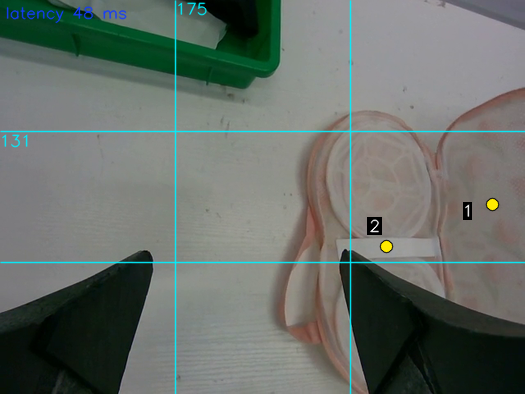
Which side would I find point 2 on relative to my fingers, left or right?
Right.

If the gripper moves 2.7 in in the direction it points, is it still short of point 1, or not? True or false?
True.

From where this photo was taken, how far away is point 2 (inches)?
14.9 in.

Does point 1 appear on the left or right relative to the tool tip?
Right.

